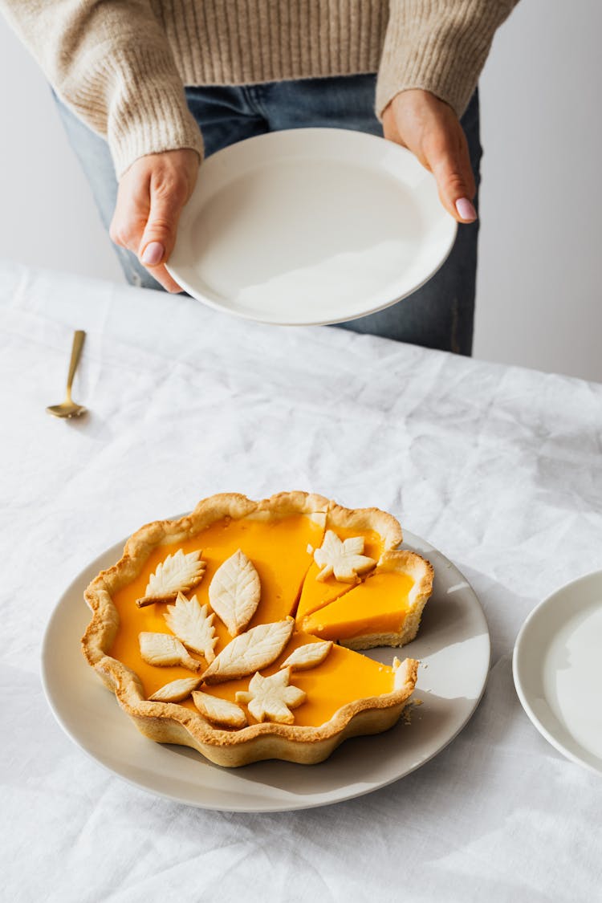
The white ceramic plate @ [277, 778] measures 28.5 centimetres across.
The pie crust measures 23.1 centimetres across.
The pumpkin pie measures 24.8 centimetres across.
The maximum extent of the empty plate @ [311, 229] is roughly 23.7 centimetres.
The distance between the lens and the white ceramic plate @ [277, 778] is 92.9 centimetres.
The pie slice @ [378, 605] and the pie crust @ [263, 730] sit about 14.9 centimetres from each other.
Ranking the pie slice @ [378, 605] and the empty plate @ [311, 229] by depth, the farther comes out as the empty plate.
